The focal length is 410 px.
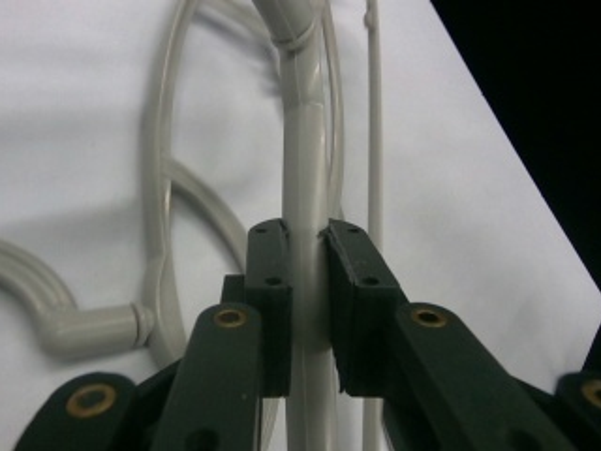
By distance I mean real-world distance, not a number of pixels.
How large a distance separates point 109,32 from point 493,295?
0.285m

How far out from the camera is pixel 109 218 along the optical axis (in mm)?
134

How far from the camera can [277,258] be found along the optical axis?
88 millimetres

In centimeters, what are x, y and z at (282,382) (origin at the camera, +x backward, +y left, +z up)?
(-8.0, 0.4, -3.1)

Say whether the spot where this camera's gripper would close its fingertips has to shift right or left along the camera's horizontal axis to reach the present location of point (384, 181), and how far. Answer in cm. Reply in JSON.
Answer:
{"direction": "right", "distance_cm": 5.1}

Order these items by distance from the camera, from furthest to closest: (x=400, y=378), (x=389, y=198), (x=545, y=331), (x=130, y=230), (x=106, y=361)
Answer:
(x=545, y=331), (x=389, y=198), (x=130, y=230), (x=106, y=361), (x=400, y=378)

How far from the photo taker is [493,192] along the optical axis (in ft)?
1.214

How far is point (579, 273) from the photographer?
0.432m

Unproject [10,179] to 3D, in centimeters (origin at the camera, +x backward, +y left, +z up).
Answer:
(-11.7, 8.9, 1.4)

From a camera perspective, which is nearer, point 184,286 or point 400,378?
point 400,378

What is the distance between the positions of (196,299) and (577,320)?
0.374 metres

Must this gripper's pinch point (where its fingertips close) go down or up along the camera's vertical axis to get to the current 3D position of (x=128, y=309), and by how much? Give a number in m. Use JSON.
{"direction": "down", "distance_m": 0.020}

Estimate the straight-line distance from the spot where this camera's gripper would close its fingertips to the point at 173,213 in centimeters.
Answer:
6.4

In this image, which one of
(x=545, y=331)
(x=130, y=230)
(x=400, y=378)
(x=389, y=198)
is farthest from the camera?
(x=545, y=331)

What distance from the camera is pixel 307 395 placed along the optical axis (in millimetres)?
89

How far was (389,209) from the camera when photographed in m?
0.253

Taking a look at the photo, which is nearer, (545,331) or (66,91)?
(66,91)

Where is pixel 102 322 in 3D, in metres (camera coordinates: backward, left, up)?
(-0.118, 0.060, -0.029)

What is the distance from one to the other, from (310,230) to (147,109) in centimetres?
9.7

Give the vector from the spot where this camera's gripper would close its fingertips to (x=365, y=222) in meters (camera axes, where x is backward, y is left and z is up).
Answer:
(-0.119, -0.034, 0.008)

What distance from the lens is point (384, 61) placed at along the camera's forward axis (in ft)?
1.089

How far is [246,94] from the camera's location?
8.12 inches

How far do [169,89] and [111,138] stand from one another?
0.041 m

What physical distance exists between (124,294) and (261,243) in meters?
0.062

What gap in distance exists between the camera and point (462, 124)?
388 mm

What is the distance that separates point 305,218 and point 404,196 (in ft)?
0.571

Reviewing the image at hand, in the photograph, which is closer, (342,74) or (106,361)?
(106,361)
